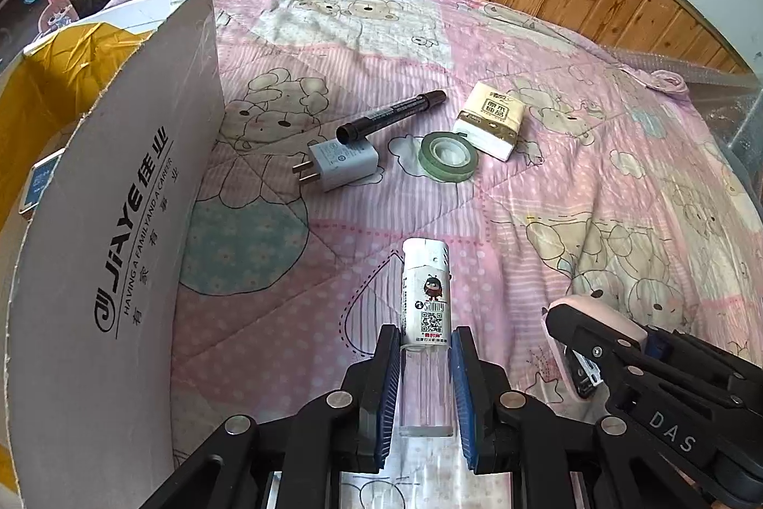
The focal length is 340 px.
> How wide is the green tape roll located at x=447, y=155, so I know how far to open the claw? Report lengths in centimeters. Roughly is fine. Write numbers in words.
five centimetres
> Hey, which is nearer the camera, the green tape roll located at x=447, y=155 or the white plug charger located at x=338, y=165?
the white plug charger
